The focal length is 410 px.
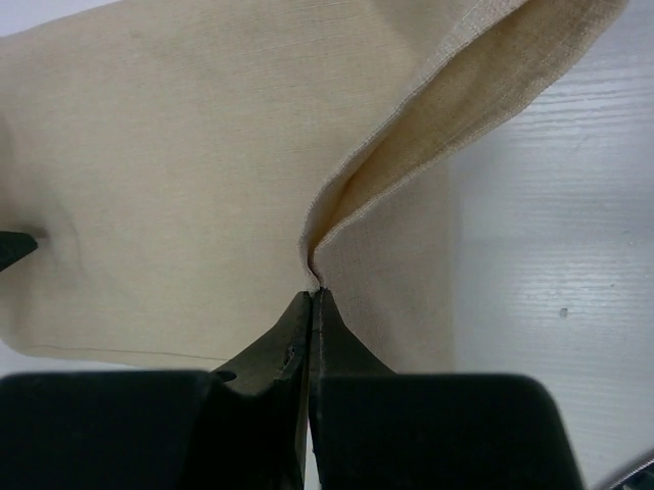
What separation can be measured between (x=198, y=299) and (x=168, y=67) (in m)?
0.15

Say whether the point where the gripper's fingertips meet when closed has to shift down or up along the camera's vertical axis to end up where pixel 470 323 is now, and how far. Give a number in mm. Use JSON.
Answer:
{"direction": "down", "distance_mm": 22}

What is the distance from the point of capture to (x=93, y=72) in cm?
25.8

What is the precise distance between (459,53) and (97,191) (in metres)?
0.24

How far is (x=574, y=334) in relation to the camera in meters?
0.20

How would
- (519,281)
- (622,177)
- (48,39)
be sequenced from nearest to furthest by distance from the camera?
(622,177) < (519,281) < (48,39)

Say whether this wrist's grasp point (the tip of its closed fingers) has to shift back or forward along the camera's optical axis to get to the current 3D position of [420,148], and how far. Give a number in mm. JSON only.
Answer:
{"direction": "forward", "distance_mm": 44}

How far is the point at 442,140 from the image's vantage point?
0.19m

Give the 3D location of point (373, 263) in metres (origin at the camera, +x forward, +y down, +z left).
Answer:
(0.214, 0.008, -0.024)

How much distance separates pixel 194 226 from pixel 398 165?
137 mm

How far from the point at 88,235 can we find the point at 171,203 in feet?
0.27

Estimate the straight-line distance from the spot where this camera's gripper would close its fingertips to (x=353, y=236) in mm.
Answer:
66

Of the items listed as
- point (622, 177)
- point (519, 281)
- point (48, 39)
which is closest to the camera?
point (622, 177)

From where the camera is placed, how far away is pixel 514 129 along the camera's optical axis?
18.9 centimetres

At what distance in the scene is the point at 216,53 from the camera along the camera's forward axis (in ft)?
0.74

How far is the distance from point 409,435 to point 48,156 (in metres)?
0.34

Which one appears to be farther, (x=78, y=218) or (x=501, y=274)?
(x=78, y=218)

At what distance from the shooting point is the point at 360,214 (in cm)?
20.3

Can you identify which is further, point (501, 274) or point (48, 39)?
point (48, 39)

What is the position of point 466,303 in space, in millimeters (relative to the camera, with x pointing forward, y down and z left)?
(219, 30, -75)

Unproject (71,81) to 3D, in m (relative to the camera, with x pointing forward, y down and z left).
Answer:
(0.265, -0.111, 0.172)

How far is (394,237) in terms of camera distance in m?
0.21

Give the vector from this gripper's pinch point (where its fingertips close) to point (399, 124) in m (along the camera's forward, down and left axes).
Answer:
(0.045, -0.079, -0.039)

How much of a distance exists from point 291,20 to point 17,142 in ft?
0.76

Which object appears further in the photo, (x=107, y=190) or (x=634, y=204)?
(x=107, y=190)

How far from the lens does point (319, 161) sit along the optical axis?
220 mm

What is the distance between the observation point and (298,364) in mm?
83
